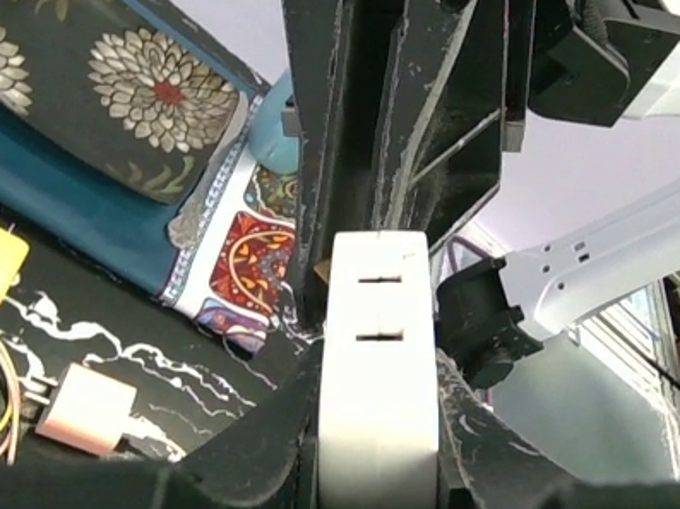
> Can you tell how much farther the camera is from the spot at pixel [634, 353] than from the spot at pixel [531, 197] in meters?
About 0.136 m
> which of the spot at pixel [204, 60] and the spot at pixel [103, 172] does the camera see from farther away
The spot at pixel [204, 60]
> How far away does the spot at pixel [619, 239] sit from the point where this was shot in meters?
About 0.481 m
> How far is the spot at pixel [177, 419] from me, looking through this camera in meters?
About 0.459 m
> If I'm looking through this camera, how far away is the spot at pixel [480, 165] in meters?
About 0.191 m
